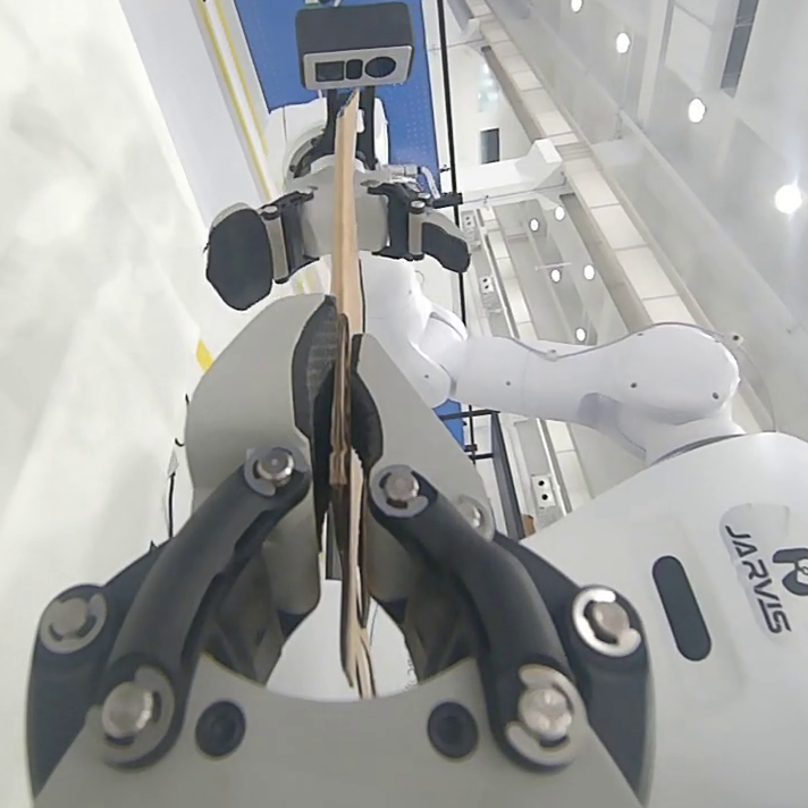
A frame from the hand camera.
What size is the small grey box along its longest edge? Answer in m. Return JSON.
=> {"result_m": 0.062}
